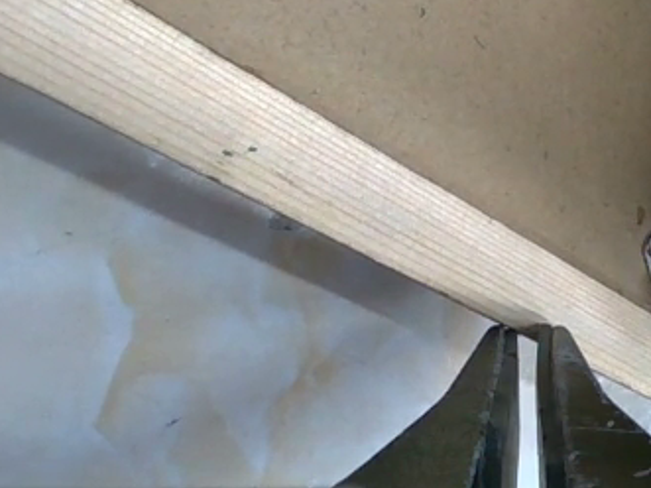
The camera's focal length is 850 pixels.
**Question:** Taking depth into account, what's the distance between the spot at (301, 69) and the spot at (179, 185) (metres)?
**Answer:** ~0.027 m

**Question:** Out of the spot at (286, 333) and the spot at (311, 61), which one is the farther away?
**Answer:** The spot at (286, 333) sits farther back.

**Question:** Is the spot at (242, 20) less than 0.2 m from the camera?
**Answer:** Yes.

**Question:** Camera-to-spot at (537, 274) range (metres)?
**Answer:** Approximately 0.141 m.

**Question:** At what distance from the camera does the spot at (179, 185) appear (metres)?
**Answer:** I'd estimate 0.137 m.

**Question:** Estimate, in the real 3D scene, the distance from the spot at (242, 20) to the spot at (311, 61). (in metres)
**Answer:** Best guess: 0.011 m.

